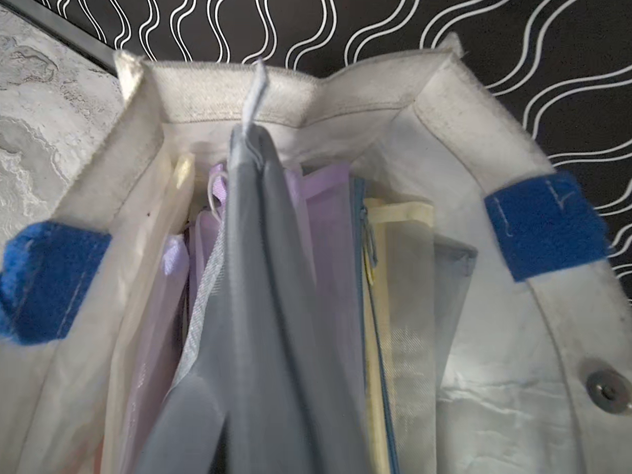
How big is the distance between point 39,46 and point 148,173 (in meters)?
0.349

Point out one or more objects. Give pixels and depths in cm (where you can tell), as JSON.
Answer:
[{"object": "canvas bag", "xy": [227, 90], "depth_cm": 13.4}, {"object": "grey pencil pouch", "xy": [253, 291]}]

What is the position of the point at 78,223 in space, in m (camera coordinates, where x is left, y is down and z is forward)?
(0.078, -0.004, 0.100)

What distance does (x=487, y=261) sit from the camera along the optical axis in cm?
18.1

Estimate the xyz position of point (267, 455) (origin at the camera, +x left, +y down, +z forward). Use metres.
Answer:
(0.010, 0.040, 0.069)

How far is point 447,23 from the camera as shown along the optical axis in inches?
9.12

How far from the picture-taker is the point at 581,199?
0.150m

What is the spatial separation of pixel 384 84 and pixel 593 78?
0.471ft

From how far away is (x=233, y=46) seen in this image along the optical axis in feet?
1.003

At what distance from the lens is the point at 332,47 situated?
0.896ft

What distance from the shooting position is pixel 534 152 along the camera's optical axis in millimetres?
156

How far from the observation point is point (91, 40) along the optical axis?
0.349 meters

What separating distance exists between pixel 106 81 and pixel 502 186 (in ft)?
1.240

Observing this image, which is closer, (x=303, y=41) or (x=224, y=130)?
(x=224, y=130)

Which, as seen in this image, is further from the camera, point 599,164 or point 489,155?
point 599,164

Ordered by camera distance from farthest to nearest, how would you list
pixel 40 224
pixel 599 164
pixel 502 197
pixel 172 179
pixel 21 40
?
1. pixel 21 40
2. pixel 599 164
3. pixel 502 197
4. pixel 172 179
5. pixel 40 224

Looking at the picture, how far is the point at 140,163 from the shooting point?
0.122 meters

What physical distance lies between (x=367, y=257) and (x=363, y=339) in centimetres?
3.8
